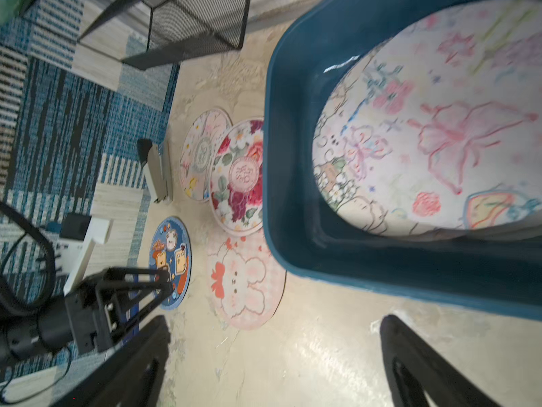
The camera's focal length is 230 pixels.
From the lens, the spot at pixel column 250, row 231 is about 35.6 centimetres away.
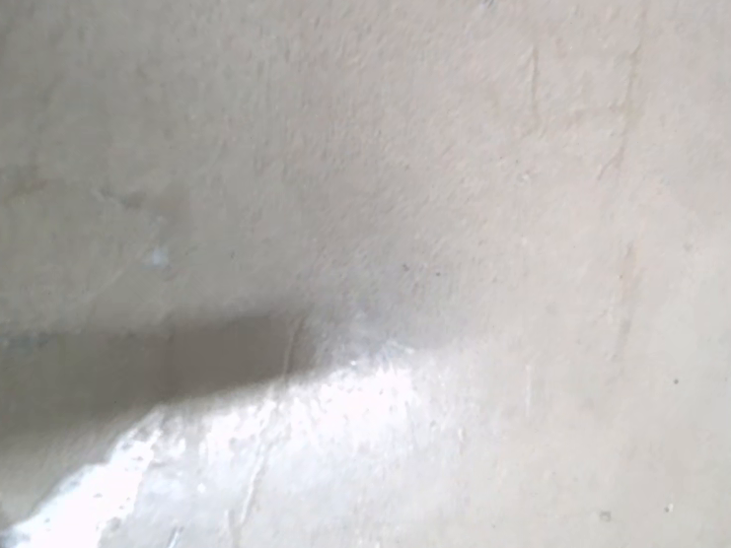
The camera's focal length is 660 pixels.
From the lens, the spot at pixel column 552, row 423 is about 15.1 centimetres away.
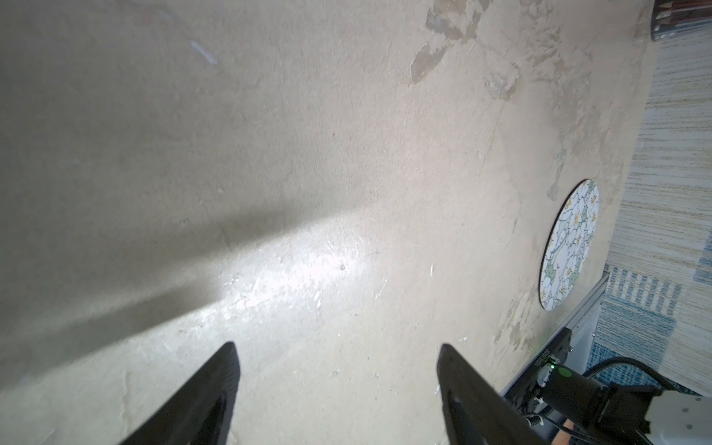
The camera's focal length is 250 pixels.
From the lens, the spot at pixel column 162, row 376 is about 10.6 centimetres away.
